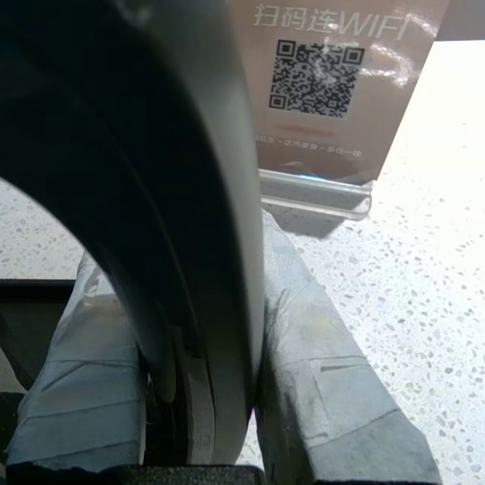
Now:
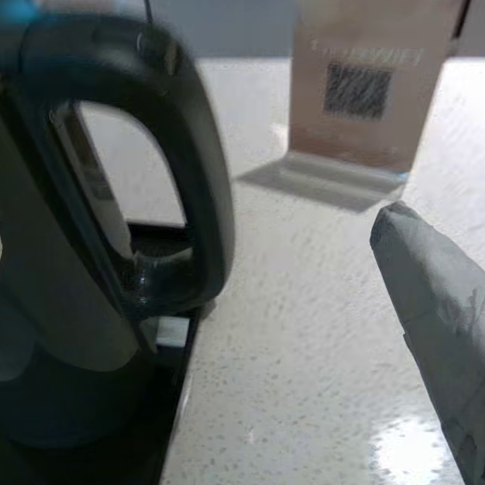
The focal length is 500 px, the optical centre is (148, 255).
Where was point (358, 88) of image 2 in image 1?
[314, 78]
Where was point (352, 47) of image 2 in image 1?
[311, 17]
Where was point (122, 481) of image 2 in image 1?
out of view
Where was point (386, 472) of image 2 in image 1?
out of view
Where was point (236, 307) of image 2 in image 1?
hidden
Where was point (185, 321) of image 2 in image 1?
hidden
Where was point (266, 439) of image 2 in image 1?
out of view
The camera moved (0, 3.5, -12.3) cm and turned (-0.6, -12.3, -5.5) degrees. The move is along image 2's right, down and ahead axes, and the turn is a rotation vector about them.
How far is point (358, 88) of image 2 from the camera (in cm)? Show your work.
Match in image 1: (314, 78)
Lens distortion: small
With the camera's turn undone = (314, 78) rotated by (0.6, 12.3, 5.5) degrees = (465, 77)
Parallax in x = 465 − 358 = 107 px
Pixels from centre = 465 − 148 = 317 px
Depth = (focal length × move right − pixels from centre × move ahead) / parallax = (500 × 0 − 317 × (-12.3)) / 107 = (0 − (-3899.1)) / 107 = 3899.1 / 107 = 36.4 cm
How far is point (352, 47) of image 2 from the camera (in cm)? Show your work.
Match in image 1: (311, 17)
Lens distortion: small
With the camera's turn undone = (311, 17) rotated by (0.6, 12.3, 5.5) degrees = (468, 9)
Parallax in x = 468 − 352 = 116 px
Pixels from centre = 468 − 148 = 320 px
Depth = (focal length × move right − pixels from centre × move ahead) / parallax = (500 × 0 − 320 × (-12.3)) / 116 = (0 − (-3936)) / 116 = 3936 / 116 = 33.9 cm
